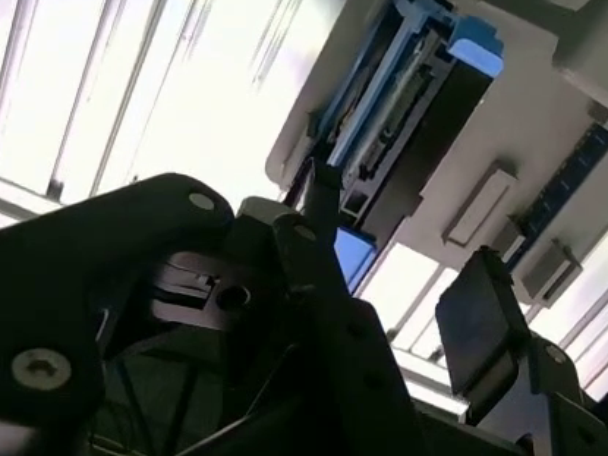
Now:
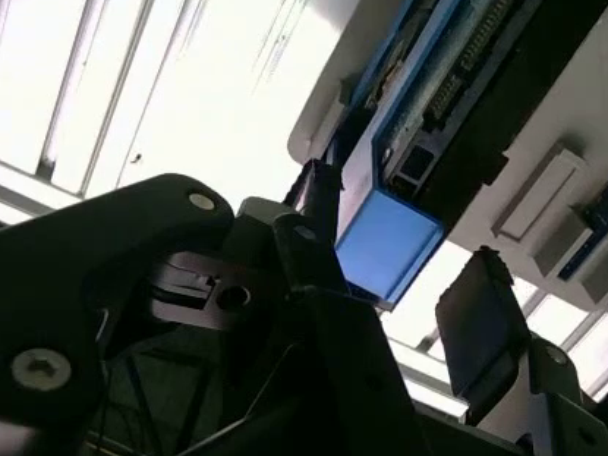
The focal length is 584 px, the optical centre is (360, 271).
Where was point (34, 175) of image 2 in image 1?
[44, 195]
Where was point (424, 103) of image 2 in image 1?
[360, 157]
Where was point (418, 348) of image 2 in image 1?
hidden
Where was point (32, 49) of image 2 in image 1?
[44, 89]
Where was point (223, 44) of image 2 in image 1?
[208, 84]
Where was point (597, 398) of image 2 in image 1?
hidden
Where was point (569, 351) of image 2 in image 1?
hidden
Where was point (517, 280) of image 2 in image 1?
hidden
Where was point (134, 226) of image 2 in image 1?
on the gripper
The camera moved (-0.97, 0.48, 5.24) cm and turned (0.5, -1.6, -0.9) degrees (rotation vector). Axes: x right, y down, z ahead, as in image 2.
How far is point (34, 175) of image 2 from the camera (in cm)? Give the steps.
In image 1: (44, 195)
Lens distortion: small
Without the rotation = (44, 195) rotated by (-0.5, 1.6, 0.9) degrees = (66, 196)
Parallax in x = 66 − 34 = 32 px
Pixels from centre = 66 − 360 = -294 px
Depth = (focal length × move right − pixels from centre × move ahead) / parallax = (584 × (-0.97) − (-294) × 5.24) / 32 = (-566.48 − (-1540.56)) / 32 = 974.08 / 32 = 30.4 cm
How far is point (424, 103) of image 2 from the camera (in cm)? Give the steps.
In image 1: (360, 157)
Lens distortion: small
Without the rotation = (360, 157) rotated by (-0.5, 1.6, 0.9) degrees = (378, 162)
Parallax in y = 162 − 103 = 59 px
Pixels from centre = 162 − 271 = -109 px
Depth = (focal length × move down − pixels from centre × move ahead) / parallax = (584 × 0.48 − (-109) × 5.24) / 59 = (280.32 − (-571.16)) / 59 = 851.48 / 59 = 14.4 cm
